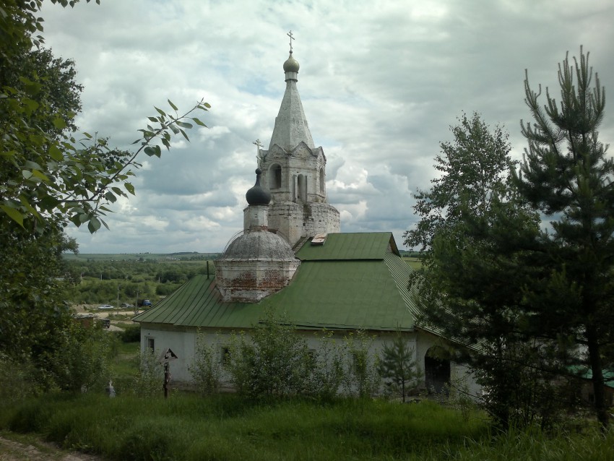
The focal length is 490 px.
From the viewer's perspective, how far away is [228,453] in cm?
708

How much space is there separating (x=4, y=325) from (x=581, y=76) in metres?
10.1

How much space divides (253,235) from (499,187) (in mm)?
9285

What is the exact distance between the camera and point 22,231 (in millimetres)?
5793

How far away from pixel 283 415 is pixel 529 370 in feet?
14.3

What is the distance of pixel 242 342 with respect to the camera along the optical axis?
11320mm

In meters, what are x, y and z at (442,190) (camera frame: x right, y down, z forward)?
(4.55, -1.35, 16.34)

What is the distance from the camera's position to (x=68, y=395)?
36.3ft

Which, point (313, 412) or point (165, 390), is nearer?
point (313, 412)

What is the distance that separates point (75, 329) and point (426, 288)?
9104 millimetres

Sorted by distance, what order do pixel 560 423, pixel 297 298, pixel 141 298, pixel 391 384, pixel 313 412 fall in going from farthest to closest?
pixel 141 298
pixel 297 298
pixel 391 384
pixel 313 412
pixel 560 423

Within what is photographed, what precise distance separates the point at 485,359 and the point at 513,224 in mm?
2107

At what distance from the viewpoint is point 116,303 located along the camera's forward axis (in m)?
76.1

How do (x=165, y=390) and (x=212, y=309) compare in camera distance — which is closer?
(x=165, y=390)

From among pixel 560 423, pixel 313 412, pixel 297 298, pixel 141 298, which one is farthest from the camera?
pixel 141 298

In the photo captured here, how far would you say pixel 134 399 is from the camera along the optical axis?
10703mm

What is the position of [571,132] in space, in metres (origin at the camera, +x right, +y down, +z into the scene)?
(3.96, -1.46, 7.28)

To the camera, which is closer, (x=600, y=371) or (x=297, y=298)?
(x=600, y=371)

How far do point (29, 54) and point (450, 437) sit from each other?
1147 cm

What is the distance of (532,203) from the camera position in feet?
24.5

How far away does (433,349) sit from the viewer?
9188mm

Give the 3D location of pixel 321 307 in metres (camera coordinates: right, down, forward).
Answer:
(0.51, 2.64, 16.69)

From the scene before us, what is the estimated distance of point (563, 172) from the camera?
7.10 m
